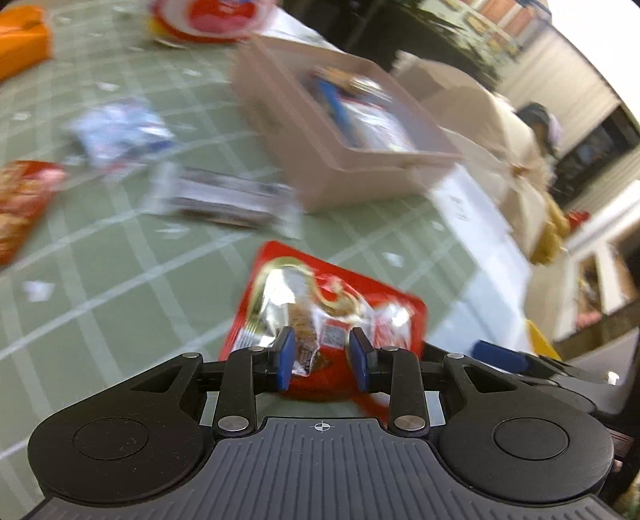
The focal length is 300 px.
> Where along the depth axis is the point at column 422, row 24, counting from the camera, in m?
1.457
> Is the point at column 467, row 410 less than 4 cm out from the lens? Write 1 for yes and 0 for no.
0
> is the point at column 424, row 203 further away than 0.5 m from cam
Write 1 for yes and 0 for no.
0
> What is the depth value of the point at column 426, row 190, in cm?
32.2
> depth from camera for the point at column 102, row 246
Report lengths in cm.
14.5
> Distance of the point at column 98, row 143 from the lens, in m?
0.160
